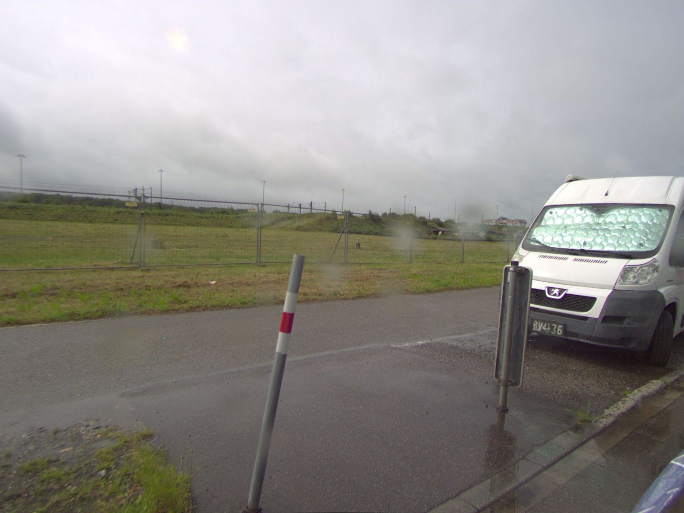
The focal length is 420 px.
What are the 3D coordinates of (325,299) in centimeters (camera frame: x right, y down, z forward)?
(-32, 81, 831)

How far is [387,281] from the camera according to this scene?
11.2 metres

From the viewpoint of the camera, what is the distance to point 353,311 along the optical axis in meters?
7.38

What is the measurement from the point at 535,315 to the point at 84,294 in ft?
23.3

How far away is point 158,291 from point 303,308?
9.29 feet

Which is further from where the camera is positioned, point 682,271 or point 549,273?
point 549,273

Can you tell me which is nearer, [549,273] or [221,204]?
[549,273]

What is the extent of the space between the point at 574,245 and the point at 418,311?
2826 mm

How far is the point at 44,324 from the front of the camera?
18.2ft

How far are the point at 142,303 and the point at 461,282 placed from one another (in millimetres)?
7860

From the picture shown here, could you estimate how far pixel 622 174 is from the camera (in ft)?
20.9

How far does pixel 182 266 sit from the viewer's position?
12.1m

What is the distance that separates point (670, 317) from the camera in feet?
17.6

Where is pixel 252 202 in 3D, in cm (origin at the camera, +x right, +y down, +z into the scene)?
(-281, -163, 1336)

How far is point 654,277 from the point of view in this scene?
4.99m

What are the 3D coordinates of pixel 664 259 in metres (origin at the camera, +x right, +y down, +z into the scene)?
(3.89, 0.03, 5.10)

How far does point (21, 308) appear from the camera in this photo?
5.99m

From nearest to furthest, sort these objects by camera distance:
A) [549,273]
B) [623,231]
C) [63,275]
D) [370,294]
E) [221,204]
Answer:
[623,231], [549,273], [370,294], [63,275], [221,204]

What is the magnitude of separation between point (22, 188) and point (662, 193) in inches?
487

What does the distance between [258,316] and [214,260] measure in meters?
8.05

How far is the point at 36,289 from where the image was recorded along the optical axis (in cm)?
714

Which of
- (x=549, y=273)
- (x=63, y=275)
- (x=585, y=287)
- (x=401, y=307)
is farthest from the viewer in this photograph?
(x=63, y=275)

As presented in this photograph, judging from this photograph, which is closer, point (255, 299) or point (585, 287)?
point (585, 287)
